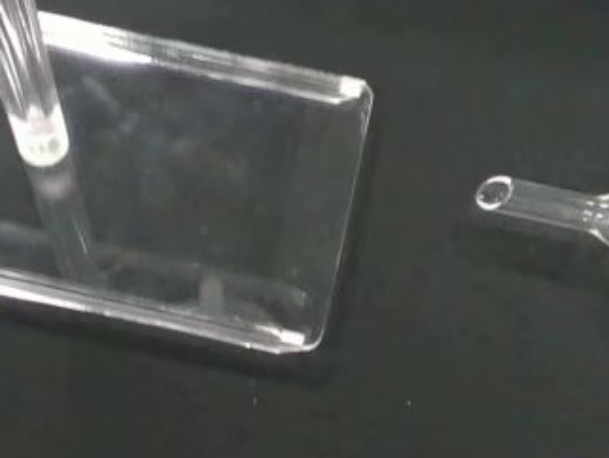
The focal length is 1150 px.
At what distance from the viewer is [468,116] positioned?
388 mm

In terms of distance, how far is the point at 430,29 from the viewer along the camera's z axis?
401 millimetres

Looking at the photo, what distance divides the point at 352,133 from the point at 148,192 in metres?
0.07

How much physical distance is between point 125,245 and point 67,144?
0.04 meters

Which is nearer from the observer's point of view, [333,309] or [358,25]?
[333,309]

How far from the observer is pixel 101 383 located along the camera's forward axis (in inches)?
13.42

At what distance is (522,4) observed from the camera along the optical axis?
0.41 meters

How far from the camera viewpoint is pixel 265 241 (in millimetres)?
362

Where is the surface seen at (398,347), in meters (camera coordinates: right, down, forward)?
(0.028, 0.036, 0.353)

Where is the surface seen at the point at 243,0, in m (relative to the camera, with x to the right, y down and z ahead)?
(-0.021, -0.080, 0.401)

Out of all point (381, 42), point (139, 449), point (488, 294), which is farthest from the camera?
point (381, 42)

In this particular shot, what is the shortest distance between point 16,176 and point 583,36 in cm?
19.9

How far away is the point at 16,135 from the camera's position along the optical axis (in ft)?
1.17

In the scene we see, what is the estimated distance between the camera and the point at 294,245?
362 millimetres

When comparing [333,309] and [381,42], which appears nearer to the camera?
[333,309]

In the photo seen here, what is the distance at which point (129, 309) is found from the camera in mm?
350

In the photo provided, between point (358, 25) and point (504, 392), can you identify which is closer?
point (504, 392)

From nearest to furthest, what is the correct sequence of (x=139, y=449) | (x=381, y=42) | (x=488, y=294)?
(x=139, y=449)
(x=488, y=294)
(x=381, y=42)

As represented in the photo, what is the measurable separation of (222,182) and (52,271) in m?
0.06

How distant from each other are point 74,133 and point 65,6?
0.05 m

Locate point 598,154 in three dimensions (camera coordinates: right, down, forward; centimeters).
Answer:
(9.7, -2.5, 38.6)

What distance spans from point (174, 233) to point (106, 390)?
54 millimetres

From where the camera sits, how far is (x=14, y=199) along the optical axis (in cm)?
36.2
